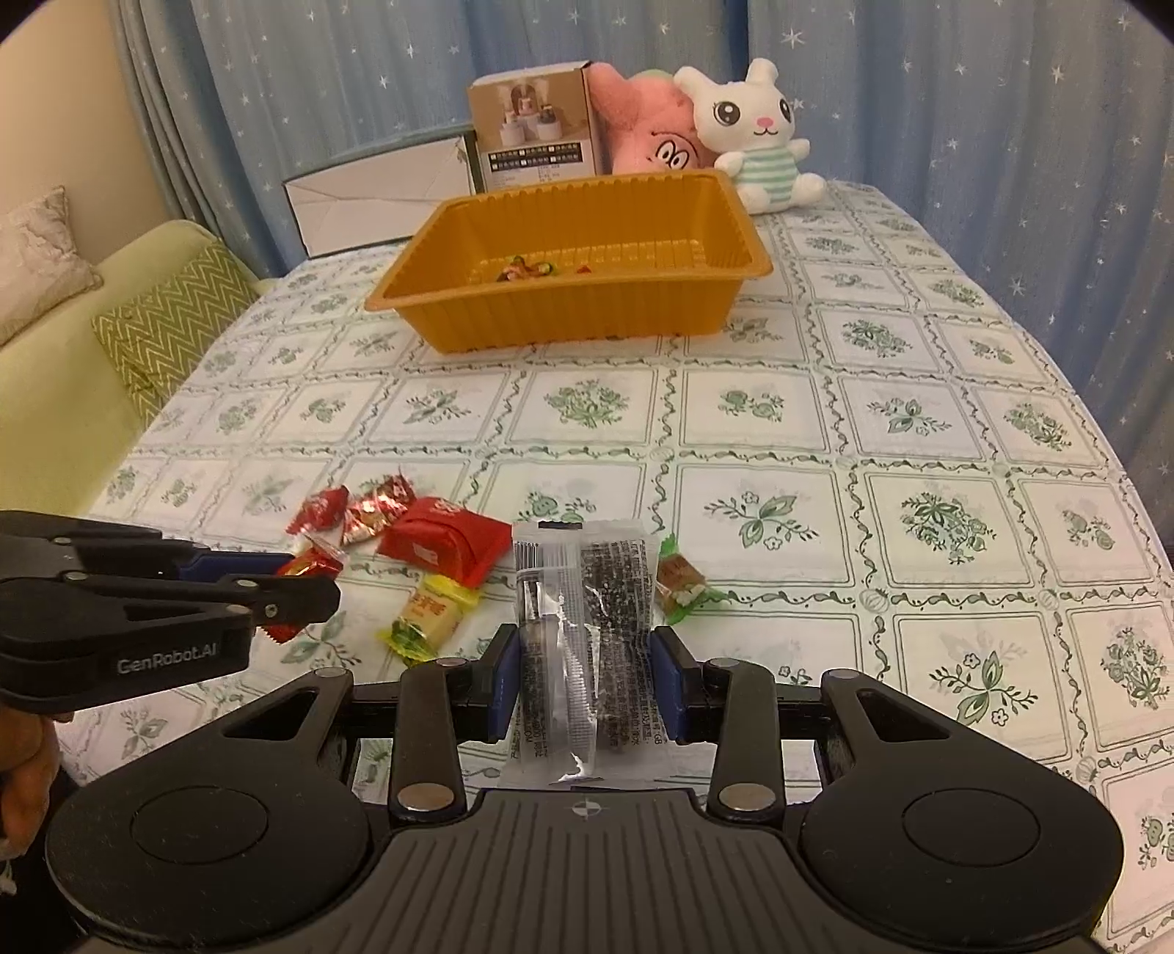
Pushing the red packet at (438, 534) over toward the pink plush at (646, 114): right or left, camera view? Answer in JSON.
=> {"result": "right"}
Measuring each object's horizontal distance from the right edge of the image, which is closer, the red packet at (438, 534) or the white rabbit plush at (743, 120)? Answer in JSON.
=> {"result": "the white rabbit plush"}
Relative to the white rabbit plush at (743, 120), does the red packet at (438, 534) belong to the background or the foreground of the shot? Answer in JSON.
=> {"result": "the foreground"}
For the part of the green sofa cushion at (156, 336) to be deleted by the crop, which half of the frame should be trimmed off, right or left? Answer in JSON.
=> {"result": "left"}
